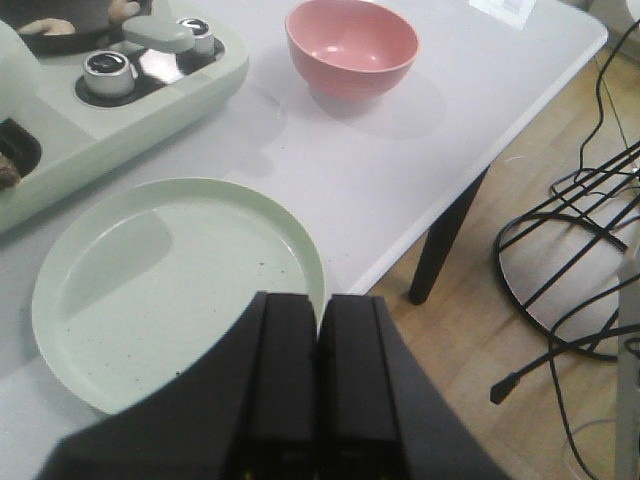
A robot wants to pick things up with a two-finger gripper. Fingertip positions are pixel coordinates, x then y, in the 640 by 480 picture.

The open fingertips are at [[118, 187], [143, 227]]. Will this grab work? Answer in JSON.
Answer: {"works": true}

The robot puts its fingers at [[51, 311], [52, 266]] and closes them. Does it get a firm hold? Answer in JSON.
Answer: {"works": false, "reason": "too_narrow"}

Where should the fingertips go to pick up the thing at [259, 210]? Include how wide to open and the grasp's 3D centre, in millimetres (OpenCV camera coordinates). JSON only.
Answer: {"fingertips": [[21, 292], [81, 284]], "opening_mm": 35, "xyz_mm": [-175, 46, 321]}

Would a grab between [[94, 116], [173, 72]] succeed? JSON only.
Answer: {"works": false, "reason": "slips"}

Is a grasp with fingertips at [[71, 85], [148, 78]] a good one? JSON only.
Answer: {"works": true}

